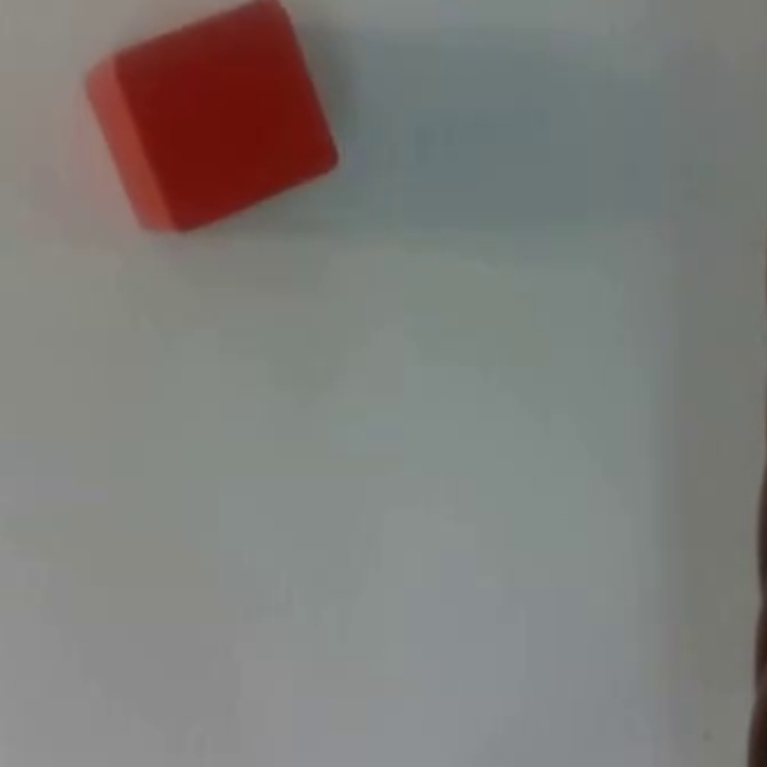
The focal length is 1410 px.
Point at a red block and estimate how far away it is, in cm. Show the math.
Location: (215, 125)
Opposite edges: (113, 157), (310, 79)
Span in pixels = √((310 − 113)² + (157 − 79)²) = 212 px
Physical span ≈ 3.6 cm
Distance from the camera = focal length × physical span ÷ span in pixels = 1410 × 3.6 ÷ 212 = 23.9 cm
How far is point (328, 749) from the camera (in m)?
0.270
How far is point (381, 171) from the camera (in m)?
0.261
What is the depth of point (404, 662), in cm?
27.3
